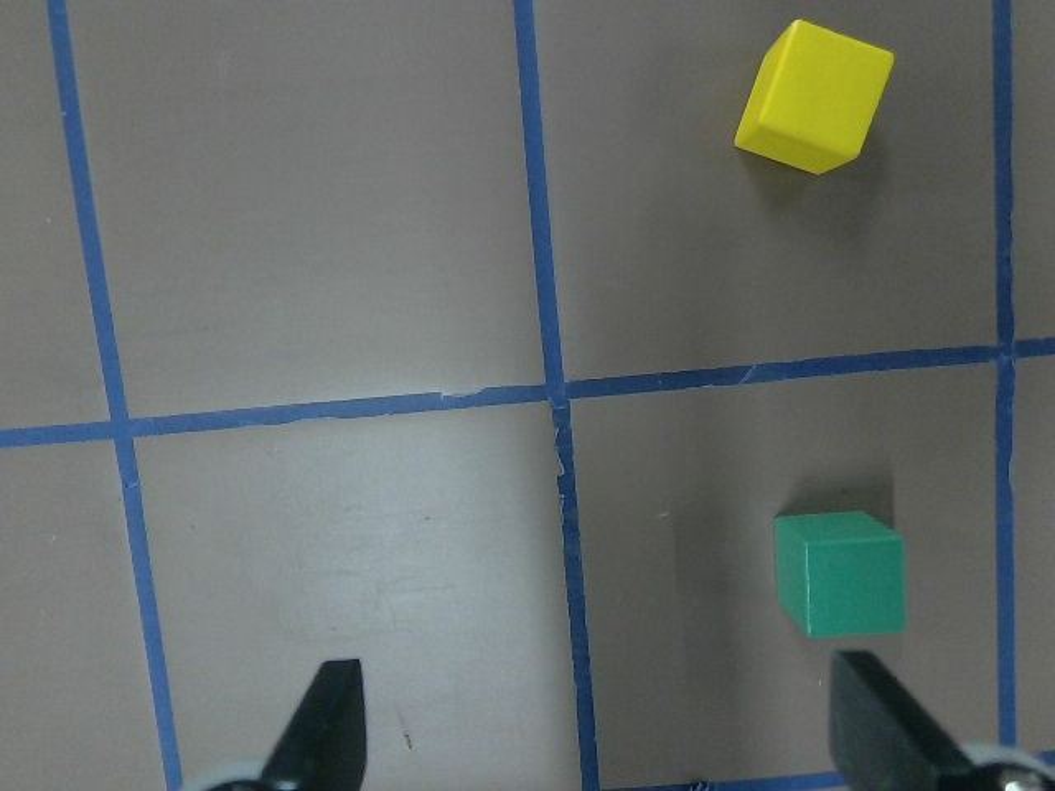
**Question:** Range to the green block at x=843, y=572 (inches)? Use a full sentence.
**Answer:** The green block at x=843, y=572 is at a depth of 14.6 in.

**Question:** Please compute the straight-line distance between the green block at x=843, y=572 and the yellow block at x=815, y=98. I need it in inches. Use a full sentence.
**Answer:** Taking depth into account, the green block at x=843, y=572 and the yellow block at x=815, y=98 are 8.8 in apart.

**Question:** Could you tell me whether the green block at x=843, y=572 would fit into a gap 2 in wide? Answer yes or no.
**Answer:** no

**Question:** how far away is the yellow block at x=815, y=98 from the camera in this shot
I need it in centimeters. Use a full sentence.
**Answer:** The distance from the camera to the yellow block at x=815, y=98 is 34.6 cm.

